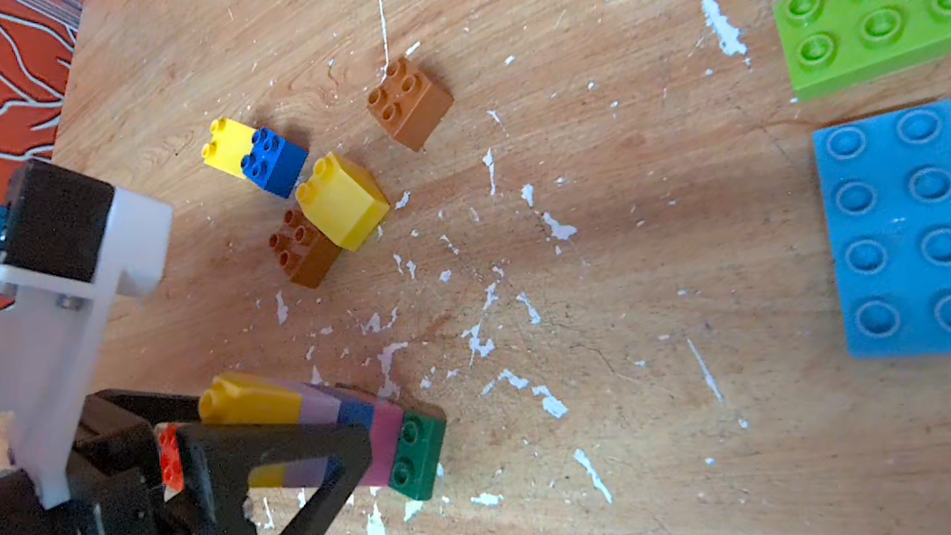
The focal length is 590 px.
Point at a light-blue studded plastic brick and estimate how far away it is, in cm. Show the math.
Location: (916, 278)
Opposite edges: (883, 114), (930, 353)
Apparent size = sqrt((930 - 883)**2 + (353 - 114)**2) = 244 px
True size ~ 6.4 cm
Distance from the camera = focal length * true size / apparent size = 590 * 6.4 / 244 = 15.5 cm
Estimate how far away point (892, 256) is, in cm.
16.2
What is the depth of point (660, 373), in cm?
20.2
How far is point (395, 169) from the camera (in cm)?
31.4
